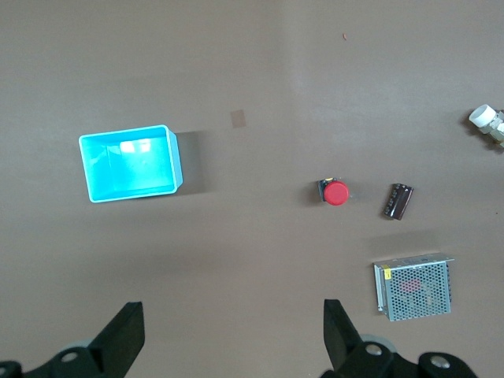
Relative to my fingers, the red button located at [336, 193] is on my right.
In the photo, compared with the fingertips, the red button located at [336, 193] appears higher.
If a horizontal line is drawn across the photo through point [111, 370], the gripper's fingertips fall above it.
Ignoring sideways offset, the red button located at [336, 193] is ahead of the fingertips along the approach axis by 316 mm.
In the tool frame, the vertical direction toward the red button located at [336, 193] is up.
